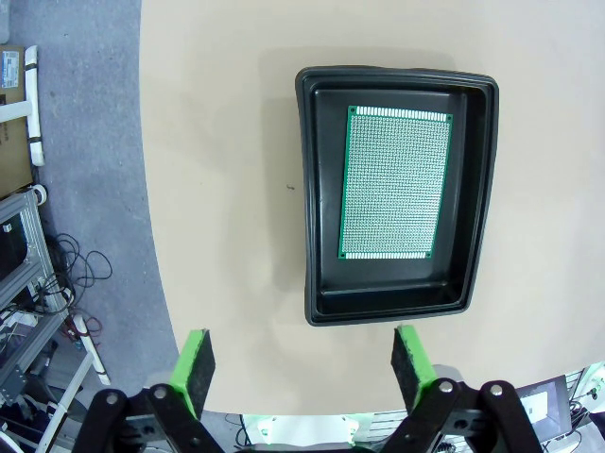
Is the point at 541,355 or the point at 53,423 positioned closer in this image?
the point at 541,355

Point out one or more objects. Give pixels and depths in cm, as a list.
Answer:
- green BCB [395,182]: 24.6 cm

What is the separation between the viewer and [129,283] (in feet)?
4.27

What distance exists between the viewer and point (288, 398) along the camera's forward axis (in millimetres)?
349

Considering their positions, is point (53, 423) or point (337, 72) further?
point (53, 423)

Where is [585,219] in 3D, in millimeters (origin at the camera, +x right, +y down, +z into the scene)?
(293, -12, 266)

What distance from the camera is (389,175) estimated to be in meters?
0.24

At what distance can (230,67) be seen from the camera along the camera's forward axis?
211 mm

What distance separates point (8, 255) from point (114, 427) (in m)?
1.32

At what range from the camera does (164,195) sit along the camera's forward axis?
24.8 centimetres

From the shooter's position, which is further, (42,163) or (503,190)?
(42,163)

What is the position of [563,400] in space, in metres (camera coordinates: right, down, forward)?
(0.593, 0.387, 0.536)

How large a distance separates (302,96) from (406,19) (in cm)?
10.0

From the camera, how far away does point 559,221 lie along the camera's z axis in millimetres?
266

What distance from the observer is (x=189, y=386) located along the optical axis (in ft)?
0.33

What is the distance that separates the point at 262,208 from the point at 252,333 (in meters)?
0.12

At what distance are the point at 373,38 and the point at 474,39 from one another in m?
0.08

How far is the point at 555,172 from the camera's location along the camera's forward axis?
24.6 cm
